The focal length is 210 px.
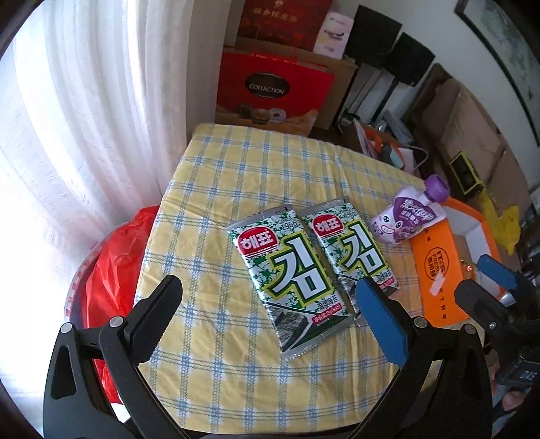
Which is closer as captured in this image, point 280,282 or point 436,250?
point 280,282

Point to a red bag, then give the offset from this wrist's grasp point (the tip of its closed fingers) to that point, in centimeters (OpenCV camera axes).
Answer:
(111, 256), offset (-24.3, 2.6, 12.3)

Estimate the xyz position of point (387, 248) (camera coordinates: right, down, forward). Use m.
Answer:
(0.161, 0.042, 0.246)

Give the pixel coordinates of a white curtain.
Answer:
(84,118)

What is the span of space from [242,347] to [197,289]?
6.7cm

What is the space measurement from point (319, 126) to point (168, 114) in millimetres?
578

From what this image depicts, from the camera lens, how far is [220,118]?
54.4cm

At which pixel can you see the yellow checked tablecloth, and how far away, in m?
(236, 176), 0.256 m

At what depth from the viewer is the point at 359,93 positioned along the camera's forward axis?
840 millimetres

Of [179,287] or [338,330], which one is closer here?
[179,287]

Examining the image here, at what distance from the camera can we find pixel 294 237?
0.21 meters

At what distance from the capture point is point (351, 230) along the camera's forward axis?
231mm

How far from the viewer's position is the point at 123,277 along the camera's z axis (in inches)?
9.71

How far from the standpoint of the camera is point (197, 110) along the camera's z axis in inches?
12.67

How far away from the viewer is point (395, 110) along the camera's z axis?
2.925 feet

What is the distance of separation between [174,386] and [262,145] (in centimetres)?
31.3

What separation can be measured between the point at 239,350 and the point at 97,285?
0.852 feet

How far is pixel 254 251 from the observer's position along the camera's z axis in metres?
0.19

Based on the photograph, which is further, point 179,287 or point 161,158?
point 161,158

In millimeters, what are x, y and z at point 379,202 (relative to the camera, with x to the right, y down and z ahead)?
(171, -23, 289)
